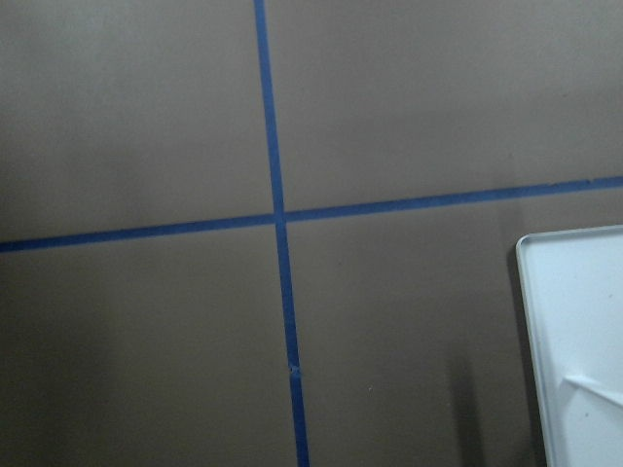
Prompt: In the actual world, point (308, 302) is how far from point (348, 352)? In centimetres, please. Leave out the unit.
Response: 5.5

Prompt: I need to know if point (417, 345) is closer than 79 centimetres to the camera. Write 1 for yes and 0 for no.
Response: 1

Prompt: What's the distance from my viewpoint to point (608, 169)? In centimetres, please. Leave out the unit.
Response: 38.3

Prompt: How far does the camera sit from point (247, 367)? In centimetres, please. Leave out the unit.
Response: 39.4

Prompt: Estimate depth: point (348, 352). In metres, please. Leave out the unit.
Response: 0.387

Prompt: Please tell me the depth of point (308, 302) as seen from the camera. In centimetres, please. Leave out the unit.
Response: 39.5

